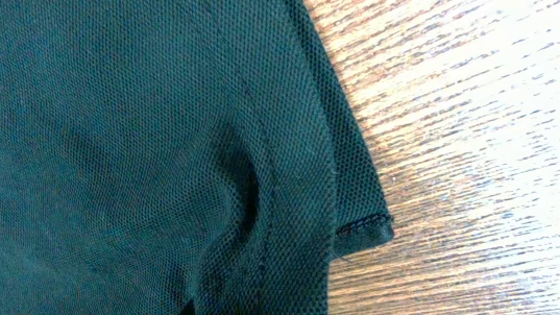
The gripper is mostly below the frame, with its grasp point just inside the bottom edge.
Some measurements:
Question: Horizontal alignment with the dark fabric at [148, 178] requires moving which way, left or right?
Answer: left

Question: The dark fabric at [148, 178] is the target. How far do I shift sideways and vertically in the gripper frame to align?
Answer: left 2.7 centimetres / up 3.4 centimetres

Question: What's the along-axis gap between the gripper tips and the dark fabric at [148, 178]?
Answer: 1.4 centimetres

